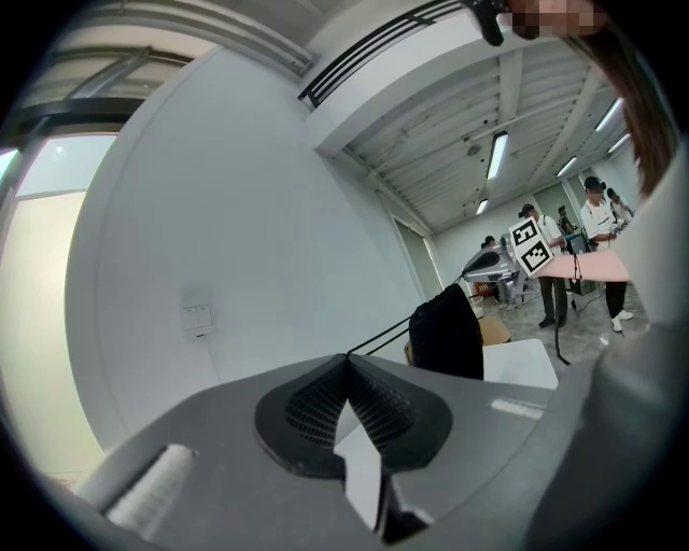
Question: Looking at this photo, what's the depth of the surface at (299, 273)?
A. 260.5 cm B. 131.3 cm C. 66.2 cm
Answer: C. 66.2 cm

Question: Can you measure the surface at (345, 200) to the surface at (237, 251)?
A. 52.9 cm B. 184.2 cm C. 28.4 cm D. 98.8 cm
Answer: D. 98.8 cm

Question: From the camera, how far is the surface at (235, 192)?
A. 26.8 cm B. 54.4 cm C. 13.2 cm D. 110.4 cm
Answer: B. 54.4 cm

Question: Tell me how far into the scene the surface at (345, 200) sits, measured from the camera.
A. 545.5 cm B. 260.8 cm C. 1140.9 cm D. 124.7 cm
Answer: D. 124.7 cm

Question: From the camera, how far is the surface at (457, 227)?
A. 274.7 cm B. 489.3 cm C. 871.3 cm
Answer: B. 489.3 cm

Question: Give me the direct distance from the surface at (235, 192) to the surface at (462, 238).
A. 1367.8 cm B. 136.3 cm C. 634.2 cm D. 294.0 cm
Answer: C. 634.2 cm

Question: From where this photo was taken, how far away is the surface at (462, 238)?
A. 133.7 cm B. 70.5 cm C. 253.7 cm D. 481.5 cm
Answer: D. 481.5 cm

